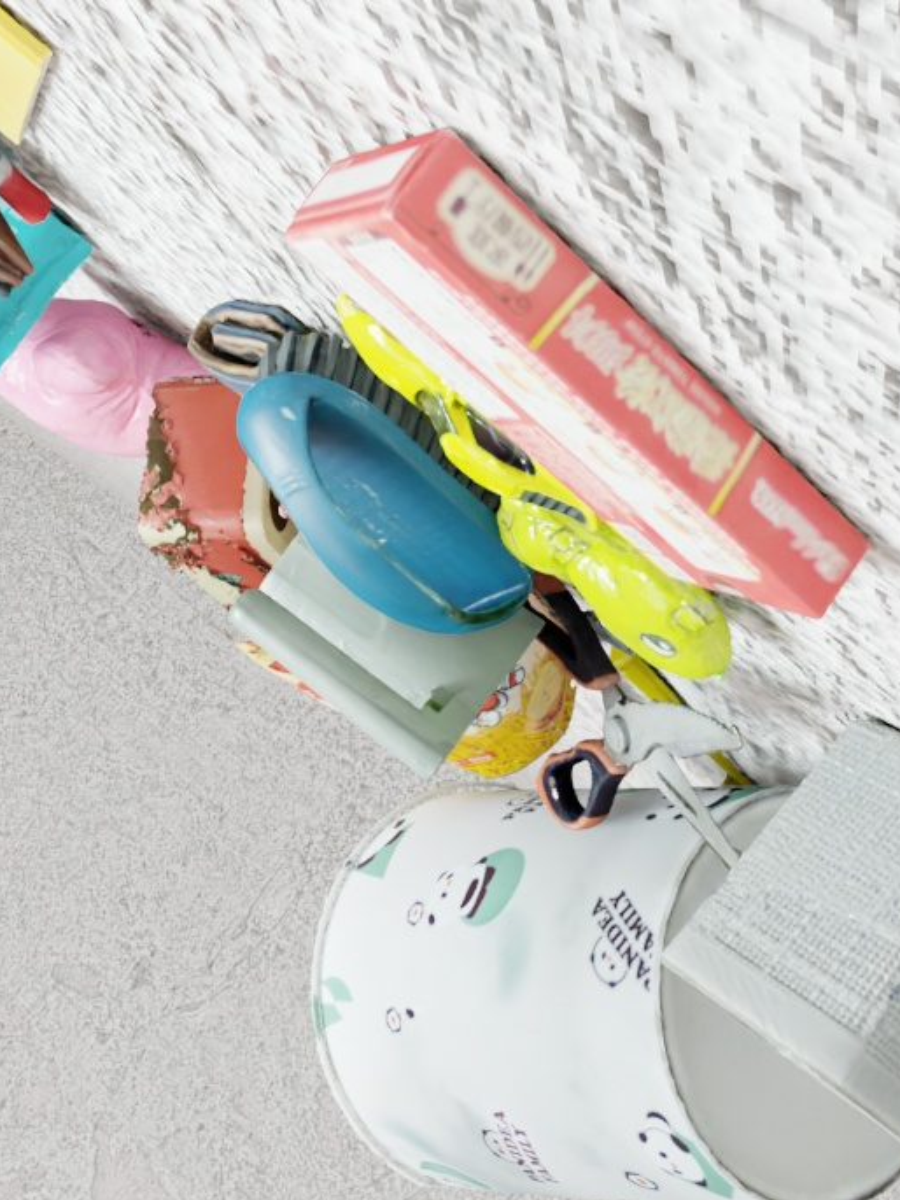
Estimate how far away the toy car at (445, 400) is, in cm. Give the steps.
Edges: (334, 302), (586, 523)
Real size across the view: about 10.0 cm
Apparent size = sqrt((586 - 334)^2 + (523 - 302)^2) = 335 px
Focal length: about 1610 px
Depth = focal length * real size / apparent size = 1610 * 10.0 / 335 = 48.1 cm
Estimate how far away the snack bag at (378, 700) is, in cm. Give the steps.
Edges: (230, 610), (524, 654)
Real size across the view: about 15.1 cm
Apparent size = sqrt((524 - 230)^2 + (654 - 610)^2) = 297 px
Depth = focal length * real size / apparent size = 1610 * 15.1 / 297 = 81.9 cm
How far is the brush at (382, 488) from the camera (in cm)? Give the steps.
Edges: (243, 393), (510, 618)
Real size across the view: about 12.9 cm
Apparent size = sqrt((510 - 243)^2 + (618 - 393)^2) = 349 px
Depth = focal length * real size / apparent size = 1610 * 12.9 / 349 = 59.5 cm
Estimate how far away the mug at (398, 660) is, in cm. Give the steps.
Edges: (286, 550), (486, 702)
Real size across the view: about 10.4 cm
Apparent size = sqrt((486 - 286)^2 + (702 - 550)^2) = 251 px
Depth = focal length * real size / apparent size = 1610 * 10.4 / 251 = 66.7 cm
